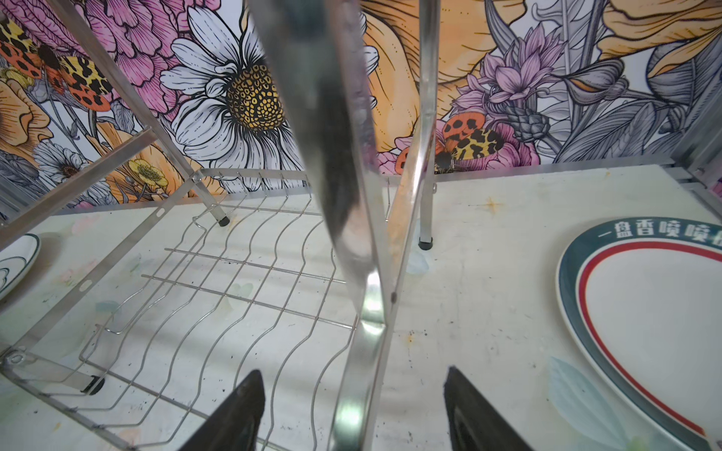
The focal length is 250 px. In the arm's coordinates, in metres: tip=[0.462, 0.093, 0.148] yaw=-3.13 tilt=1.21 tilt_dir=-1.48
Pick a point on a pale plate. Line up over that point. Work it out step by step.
Pale plate: pixel (640, 270)
Spot straight below the gripper: (356, 380)
Gap right in the picture ≈ 0.245 m
Gap up in the picture ≈ 0.115 m
Picture right, in the arm's axes = (cos(yaw), sin(yaw)) = (cos(-3.13), sin(-3.13)) = (-1.000, -0.012)
Picture up, in the arm's axes = (-sin(yaw), cos(yaw)) = (0.012, -1.000)
Move = gap right · picture right + gap up · picture up = 0.245 · (-1.000, -0.012) + 0.115 · (0.012, -1.000) = (-0.244, -0.118) m
New position = tip + move = (0.462, 0.093) + (-0.244, -0.118) = (0.218, -0.025) m
Length of the move = √((-0.244)² + (-0.118)²) = 0.271 m
Lined up before the move (within 0.02 m)? 0.271 ≥ 0.02, so no
